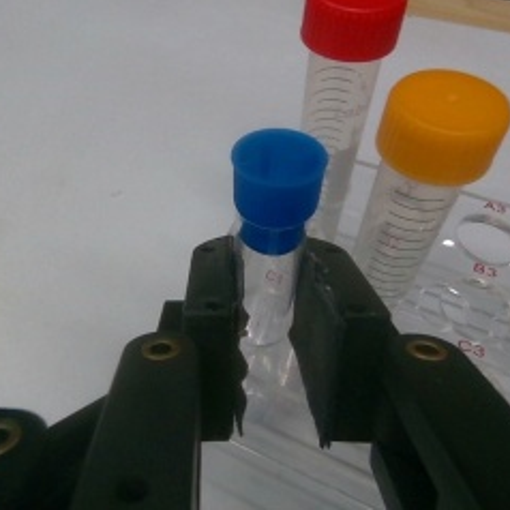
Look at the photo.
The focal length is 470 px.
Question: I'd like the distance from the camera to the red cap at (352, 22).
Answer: 9.3 centimeters

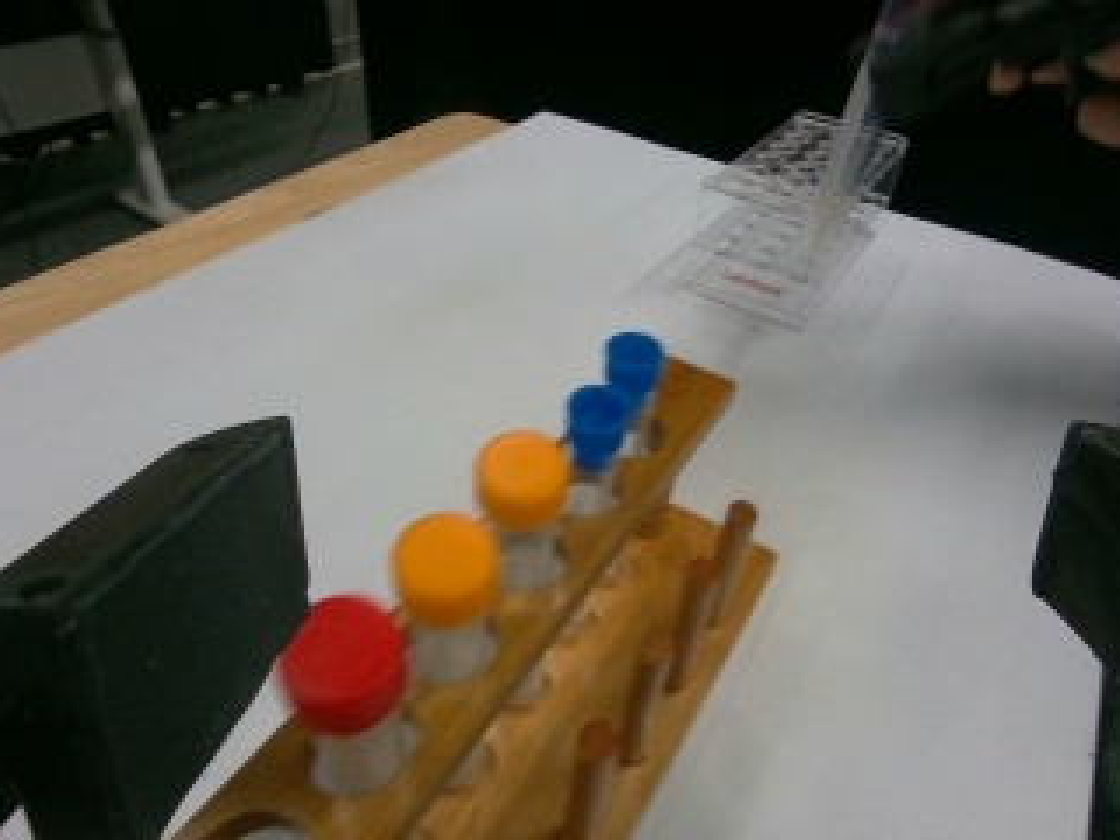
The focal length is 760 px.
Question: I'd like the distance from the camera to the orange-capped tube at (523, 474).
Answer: 16.6 centimeters

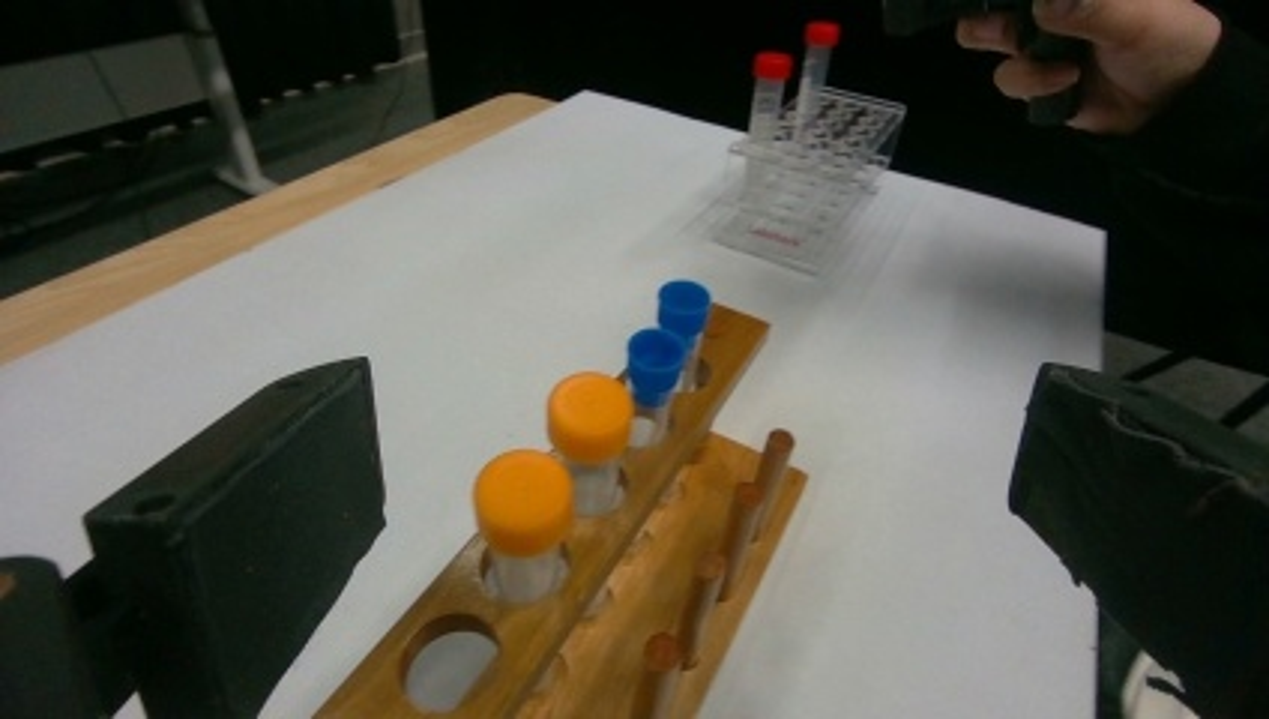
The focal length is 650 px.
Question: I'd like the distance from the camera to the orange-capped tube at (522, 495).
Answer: 13.4 centimeters

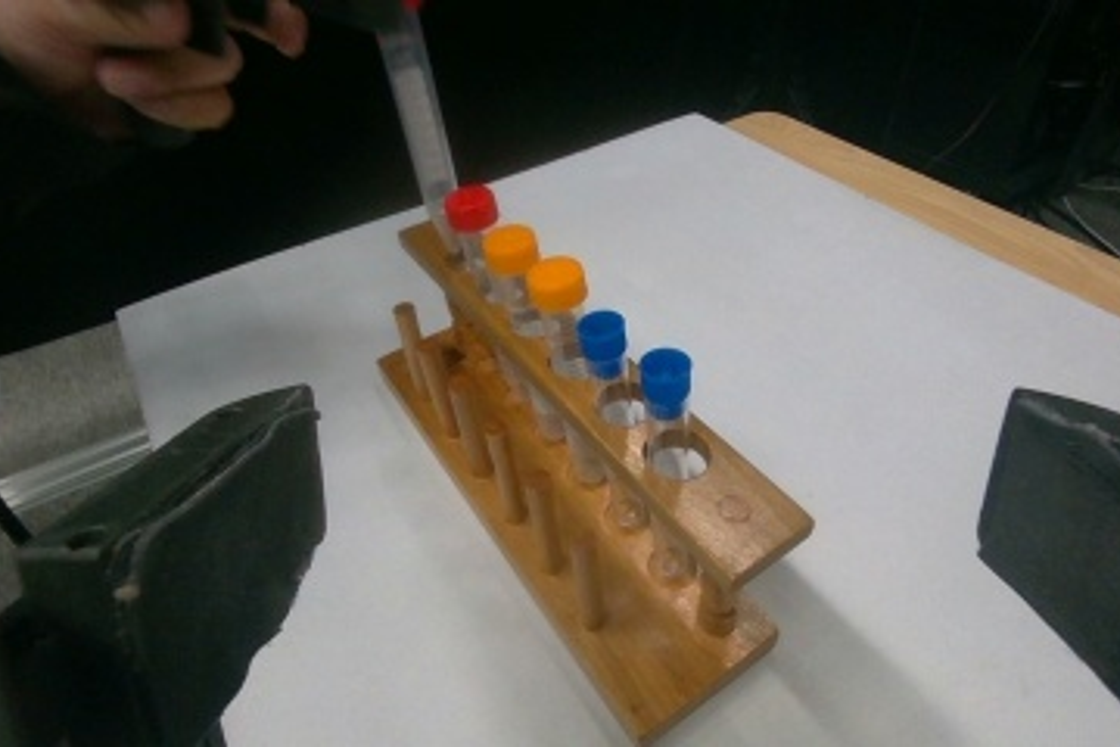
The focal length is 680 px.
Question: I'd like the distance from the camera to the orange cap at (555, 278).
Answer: 23.7 centimeters

